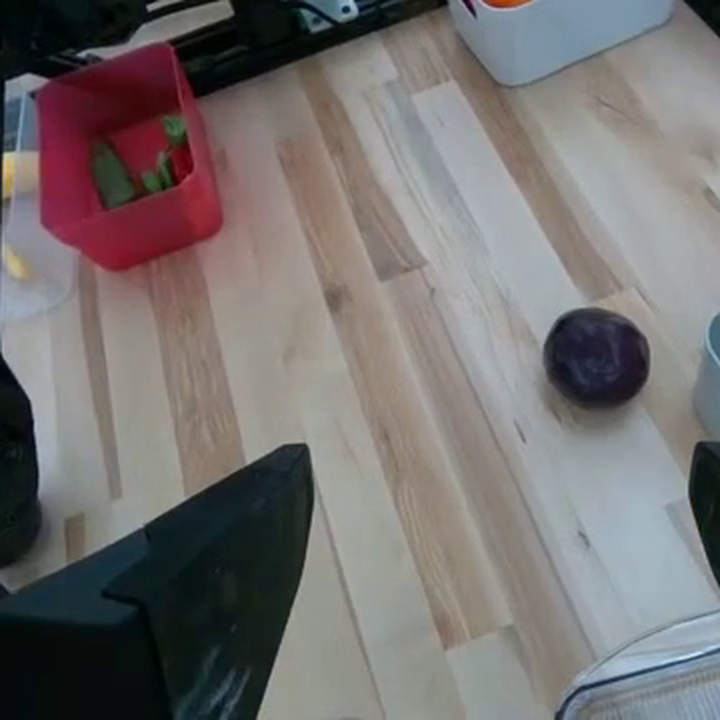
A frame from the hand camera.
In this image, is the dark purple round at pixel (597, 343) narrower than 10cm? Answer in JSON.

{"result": true}

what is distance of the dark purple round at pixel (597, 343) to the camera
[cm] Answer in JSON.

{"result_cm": 39.1}

